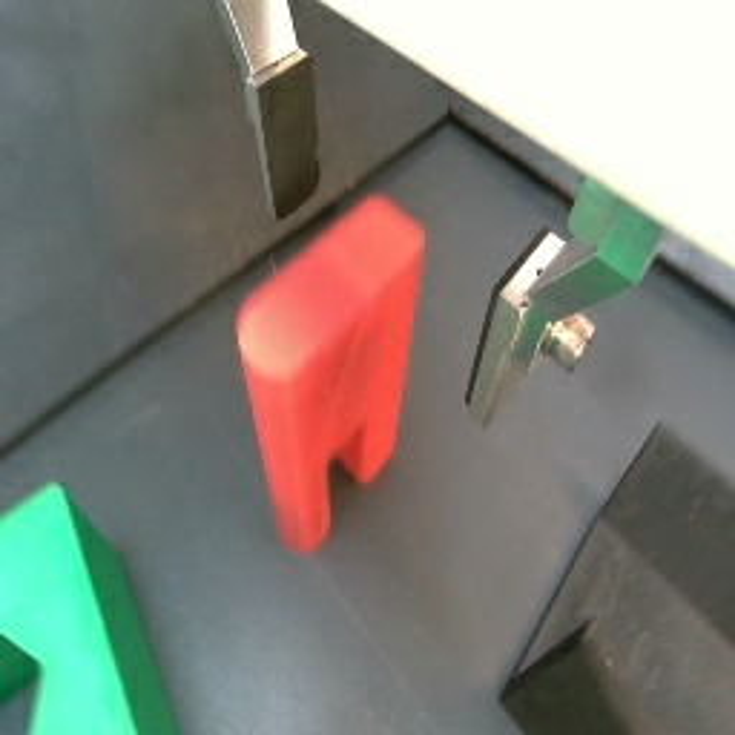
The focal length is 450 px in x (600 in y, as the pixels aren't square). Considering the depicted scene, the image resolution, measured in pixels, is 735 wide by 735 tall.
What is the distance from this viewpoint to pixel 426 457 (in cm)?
22.0

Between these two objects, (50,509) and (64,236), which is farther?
(64,236)

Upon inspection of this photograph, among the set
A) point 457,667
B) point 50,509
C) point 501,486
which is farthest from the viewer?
point 501,486

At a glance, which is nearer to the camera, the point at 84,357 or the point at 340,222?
the point at 84,357

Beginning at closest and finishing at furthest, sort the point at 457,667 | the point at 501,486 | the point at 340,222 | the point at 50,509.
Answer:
the point at 50,509 < the point at 457,667 < the point at 501,486 < the point at 340,222

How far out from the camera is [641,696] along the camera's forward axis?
0.552 ft

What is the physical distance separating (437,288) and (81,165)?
0.196 metres

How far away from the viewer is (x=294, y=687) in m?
0.172

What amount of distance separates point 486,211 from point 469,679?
223 millimetres

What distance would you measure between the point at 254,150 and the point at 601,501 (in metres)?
0.235

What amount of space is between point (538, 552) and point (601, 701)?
83 mm

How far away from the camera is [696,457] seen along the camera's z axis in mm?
182

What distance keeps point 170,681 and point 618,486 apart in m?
0.196

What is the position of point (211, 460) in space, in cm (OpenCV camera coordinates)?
(-7.1, 3.4, 21.5)

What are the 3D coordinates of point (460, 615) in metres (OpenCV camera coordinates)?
(0.043, 0.078, 0.186)

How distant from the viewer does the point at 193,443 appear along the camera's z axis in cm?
21.9

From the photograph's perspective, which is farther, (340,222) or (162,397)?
(340,222)

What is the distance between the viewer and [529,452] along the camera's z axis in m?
0.223

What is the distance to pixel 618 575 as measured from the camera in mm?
189

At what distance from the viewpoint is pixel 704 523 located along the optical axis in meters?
0.181

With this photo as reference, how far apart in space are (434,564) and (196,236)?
180mm

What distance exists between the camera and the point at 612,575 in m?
0.189

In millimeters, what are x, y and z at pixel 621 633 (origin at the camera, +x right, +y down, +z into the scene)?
(106, 80, 179)
